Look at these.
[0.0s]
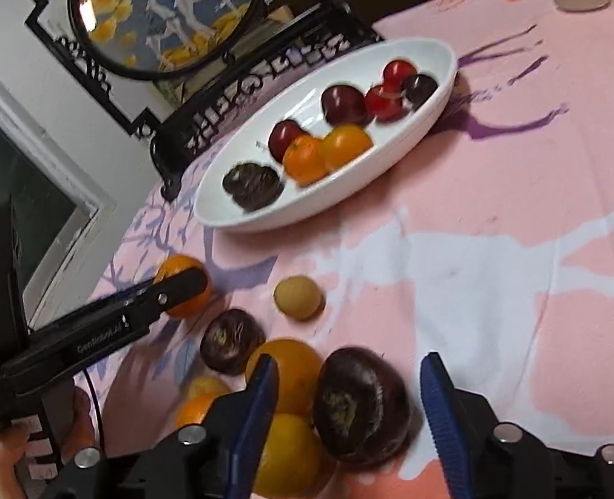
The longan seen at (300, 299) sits 19.1 cm from the camera.
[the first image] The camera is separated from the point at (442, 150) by 22.2 cm.
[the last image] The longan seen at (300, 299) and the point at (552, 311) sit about 12.1 cm from each other.
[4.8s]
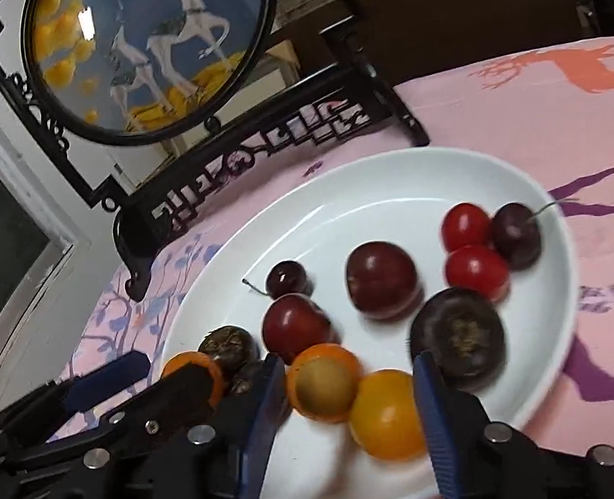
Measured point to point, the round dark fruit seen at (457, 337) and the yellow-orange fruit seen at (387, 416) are 4.2 cm apart.
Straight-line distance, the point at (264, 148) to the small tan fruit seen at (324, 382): 31.8 cm.
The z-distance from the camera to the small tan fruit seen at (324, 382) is 15.5 cm.
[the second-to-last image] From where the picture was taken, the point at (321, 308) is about 19.9 cm away.
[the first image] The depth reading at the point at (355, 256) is 20.7 cm.
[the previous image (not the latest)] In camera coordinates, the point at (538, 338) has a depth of 11.5 cm.
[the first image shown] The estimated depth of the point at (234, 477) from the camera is 6.9 cm.
